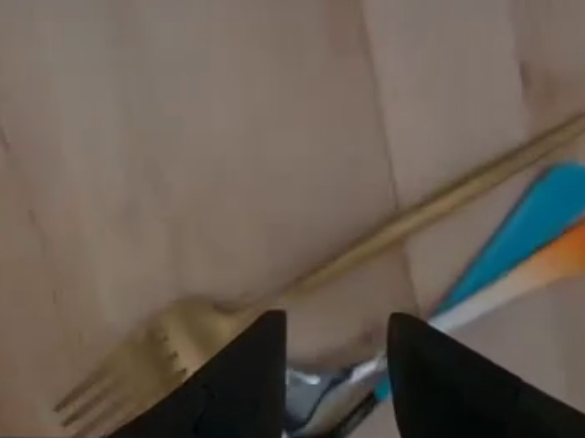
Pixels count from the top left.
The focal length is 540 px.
Question: What is the forward (approach-axis) distance from the jaw tips to the gold fork? Tell me briefly.
Answer: Something like 4.0 cm.

Question: What's the left-right separation from the fingertips to the gold fork? Tell me briefly.
Answer: Close to 4.1 cm left.

